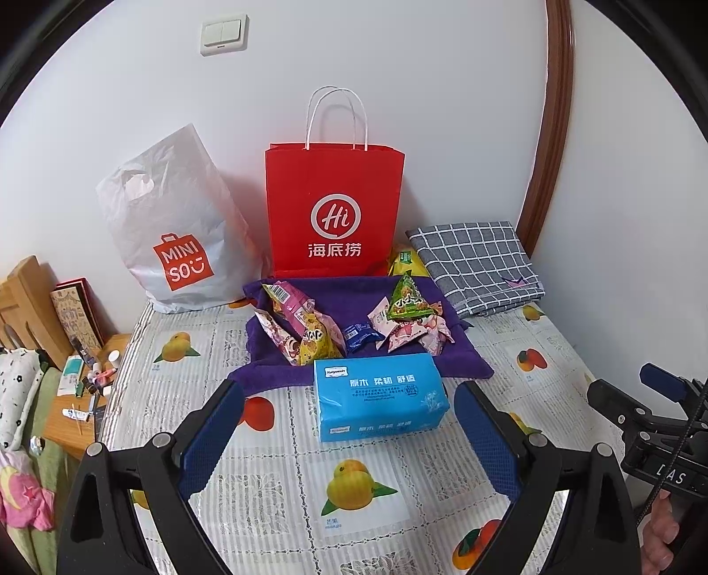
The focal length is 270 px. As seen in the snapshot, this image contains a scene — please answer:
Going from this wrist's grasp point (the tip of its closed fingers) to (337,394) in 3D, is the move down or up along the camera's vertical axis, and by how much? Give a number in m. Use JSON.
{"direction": "down", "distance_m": 0.062}

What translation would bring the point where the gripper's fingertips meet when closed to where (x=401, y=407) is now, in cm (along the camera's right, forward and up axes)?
(5.8, 15.5, -7.6)

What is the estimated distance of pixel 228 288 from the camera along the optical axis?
0.452 m

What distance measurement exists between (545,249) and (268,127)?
0.773 m

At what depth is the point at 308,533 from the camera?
20.9 cm

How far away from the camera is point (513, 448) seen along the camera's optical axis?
6.4 cm

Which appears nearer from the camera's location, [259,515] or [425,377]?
[259,515]

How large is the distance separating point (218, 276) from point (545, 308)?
837 mm

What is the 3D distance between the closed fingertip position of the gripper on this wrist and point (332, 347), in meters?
0.241

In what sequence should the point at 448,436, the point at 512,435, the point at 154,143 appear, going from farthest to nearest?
the point at 154,143 > the point at 448,436 > the point at 512,435

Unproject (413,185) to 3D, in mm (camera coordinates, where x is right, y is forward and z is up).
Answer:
(143, 558, 273)

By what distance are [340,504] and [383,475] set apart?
6.1cm

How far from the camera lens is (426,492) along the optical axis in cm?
25.2

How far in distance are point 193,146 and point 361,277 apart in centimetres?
37.5

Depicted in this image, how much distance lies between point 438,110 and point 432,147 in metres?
0.089

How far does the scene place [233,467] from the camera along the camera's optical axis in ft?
0.852

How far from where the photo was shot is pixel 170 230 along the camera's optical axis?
34.1 cm

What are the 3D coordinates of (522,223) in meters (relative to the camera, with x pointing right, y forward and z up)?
(0.515, 0.663, 0.249)

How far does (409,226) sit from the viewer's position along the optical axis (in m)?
0.621

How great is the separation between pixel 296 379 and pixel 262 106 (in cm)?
47.9

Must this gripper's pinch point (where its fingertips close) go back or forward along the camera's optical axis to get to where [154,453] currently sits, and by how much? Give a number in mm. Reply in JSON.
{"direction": "back", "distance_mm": 73}

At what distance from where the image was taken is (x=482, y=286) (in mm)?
532

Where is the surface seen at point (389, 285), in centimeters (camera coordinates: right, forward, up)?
(7.8, 52.7, 4.3)

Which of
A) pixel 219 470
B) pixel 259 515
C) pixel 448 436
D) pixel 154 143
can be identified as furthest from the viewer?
pixel 154 143

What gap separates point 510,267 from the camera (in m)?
0.597

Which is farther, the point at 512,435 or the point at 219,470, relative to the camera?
the point at 219,470

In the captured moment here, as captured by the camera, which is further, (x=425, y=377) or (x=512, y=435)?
(x=425, y=377)
